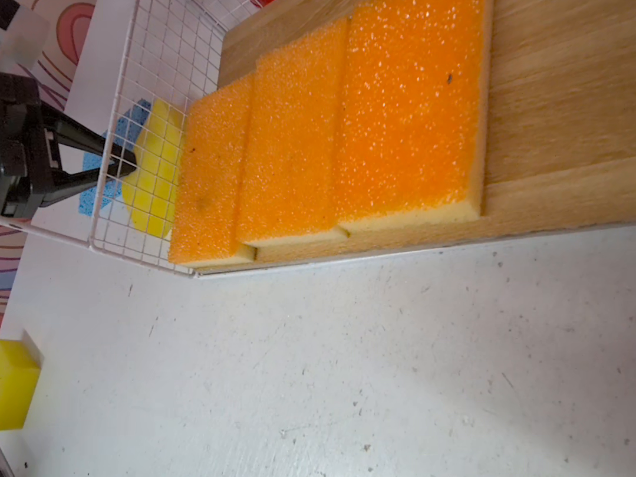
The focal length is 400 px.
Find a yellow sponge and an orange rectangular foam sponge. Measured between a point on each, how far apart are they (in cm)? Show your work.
Yellow sponge: pixel (11, 372), depth ≈ 44.2 cm
Orange rectangular foam sponge: pixel (416, 78), depth ≈ 18.1 cm
Offset across the image ≈ 43.0 cm
Depth offset = 44.2 - 18.1 = 26.1 cm
Distance = √(offset across the image² + depth offset²) = √(43.0² + 26.1²) = 50.3 cm
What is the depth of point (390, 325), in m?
0.20
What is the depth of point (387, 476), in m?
0.19
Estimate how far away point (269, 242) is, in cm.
23.2
